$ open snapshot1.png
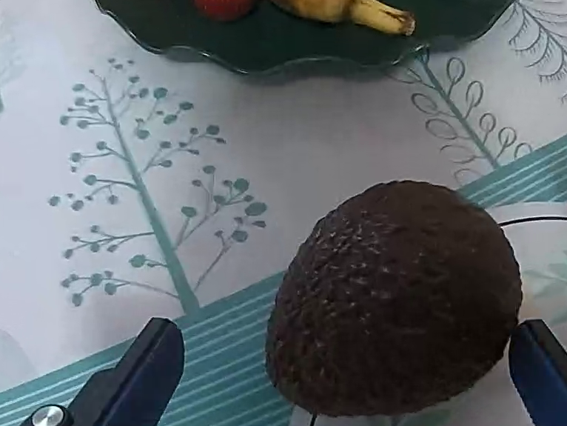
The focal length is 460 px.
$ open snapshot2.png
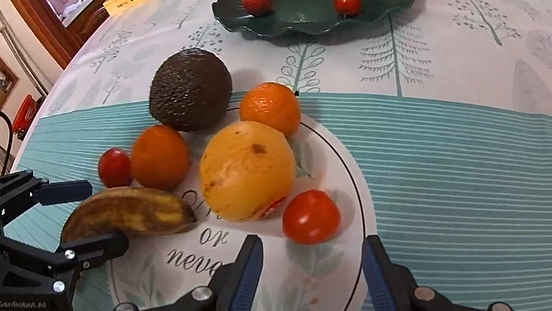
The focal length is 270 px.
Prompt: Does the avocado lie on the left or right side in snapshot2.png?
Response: Left.

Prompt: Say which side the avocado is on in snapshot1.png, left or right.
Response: Right.

